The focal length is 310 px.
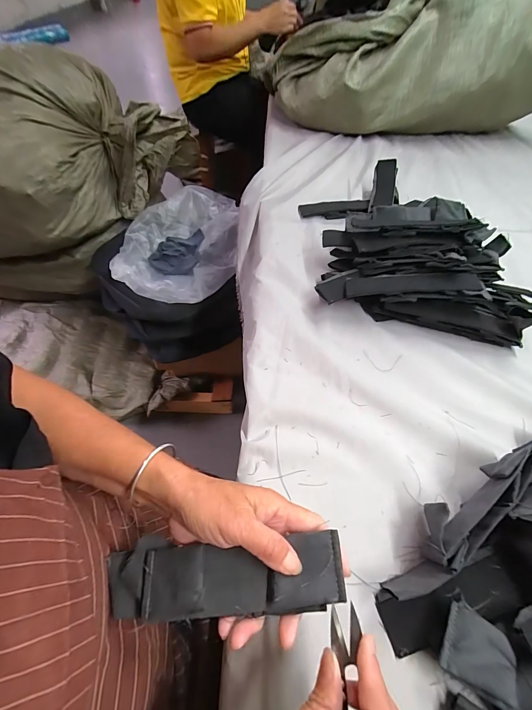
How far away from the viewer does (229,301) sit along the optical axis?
84.3 cm

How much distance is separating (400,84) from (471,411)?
0.818 m

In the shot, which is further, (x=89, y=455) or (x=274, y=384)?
(x=274, y=384)

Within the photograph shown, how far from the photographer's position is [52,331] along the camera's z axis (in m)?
1.290

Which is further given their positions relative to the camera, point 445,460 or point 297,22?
point 297,22

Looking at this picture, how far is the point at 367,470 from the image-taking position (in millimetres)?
336

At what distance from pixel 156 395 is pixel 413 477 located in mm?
934

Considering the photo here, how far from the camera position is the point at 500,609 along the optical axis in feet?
0.808

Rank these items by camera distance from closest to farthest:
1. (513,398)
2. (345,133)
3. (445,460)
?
(445,460) → (513,398) → (345,133)

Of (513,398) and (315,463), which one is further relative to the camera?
(513,398)

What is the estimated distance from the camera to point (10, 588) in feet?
0.537

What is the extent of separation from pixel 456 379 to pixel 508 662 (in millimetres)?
278

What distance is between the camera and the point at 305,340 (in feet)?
1.436

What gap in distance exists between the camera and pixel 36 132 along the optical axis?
0.843 metres

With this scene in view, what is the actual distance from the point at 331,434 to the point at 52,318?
52.38 inches

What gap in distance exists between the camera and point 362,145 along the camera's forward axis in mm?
798

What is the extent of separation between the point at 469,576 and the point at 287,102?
3.480ft

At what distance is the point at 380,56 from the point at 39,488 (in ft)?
3.579

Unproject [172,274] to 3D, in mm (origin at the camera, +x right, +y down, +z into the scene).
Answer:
(-259, -225, 911)

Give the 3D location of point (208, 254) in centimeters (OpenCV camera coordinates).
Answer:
(-16.4, -29.0, 93.4)

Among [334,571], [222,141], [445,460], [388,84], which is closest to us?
[334,571]

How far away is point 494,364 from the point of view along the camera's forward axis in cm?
41.2

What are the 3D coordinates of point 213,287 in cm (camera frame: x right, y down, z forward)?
(-13.5, -17.8, 85.0)
